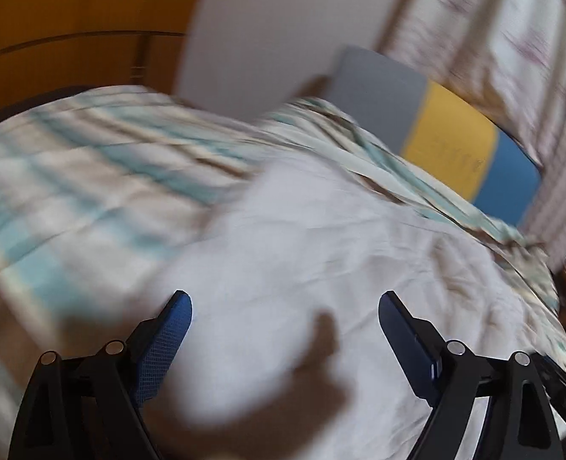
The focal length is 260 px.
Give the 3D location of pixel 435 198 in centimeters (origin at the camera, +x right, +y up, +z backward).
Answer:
(57.7, 11.8, -86.6)

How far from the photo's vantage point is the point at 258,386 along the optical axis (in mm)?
133

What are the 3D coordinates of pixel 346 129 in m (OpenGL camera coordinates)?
(0.219, 0.345, -0.841)

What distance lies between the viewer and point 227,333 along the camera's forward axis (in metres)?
0.154

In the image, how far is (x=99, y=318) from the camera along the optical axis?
14.8 centimetres

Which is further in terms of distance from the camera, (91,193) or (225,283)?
(91,193)

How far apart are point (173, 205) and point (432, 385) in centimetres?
27.4

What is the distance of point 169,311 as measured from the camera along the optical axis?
3.73 inches

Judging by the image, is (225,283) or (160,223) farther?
(160,223)

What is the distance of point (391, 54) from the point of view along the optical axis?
90.9 centimetres

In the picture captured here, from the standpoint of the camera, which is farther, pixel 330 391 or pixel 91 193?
pixel 91 193

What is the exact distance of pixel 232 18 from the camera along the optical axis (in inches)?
42.51

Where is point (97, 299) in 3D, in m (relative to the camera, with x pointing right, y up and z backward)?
(-0.141, -0.053, -0.157)

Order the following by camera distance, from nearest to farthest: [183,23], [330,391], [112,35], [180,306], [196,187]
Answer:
[180,306] → [330,391] → [196,187] → [112,35] → [183,23]

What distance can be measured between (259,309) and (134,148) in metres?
0.304

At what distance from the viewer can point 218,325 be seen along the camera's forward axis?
0.515 feet

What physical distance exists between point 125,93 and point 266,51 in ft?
3.190

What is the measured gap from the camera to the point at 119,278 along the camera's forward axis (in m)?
0.178

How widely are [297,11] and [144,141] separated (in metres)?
1.188

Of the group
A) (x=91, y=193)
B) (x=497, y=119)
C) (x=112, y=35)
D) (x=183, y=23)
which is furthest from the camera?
(x=183, y=23)

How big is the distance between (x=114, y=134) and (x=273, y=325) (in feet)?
1.297

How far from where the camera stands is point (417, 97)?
32.58 inches

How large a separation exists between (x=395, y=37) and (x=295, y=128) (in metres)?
0.775
